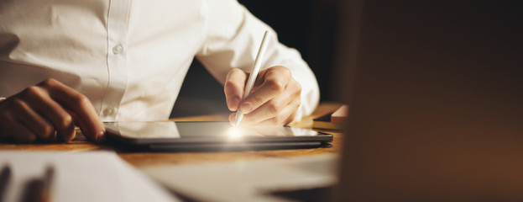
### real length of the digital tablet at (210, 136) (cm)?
Approximately 24.9 centimetres.

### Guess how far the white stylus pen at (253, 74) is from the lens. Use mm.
The camera is 640 millimetres from the white stylus pen at (253, 74).

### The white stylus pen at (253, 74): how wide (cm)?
Somewhere near 1.0 centimetres.

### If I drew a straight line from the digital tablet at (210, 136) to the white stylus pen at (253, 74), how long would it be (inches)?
7.3 inches

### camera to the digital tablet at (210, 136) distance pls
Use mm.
It's about 476 millimetres away.

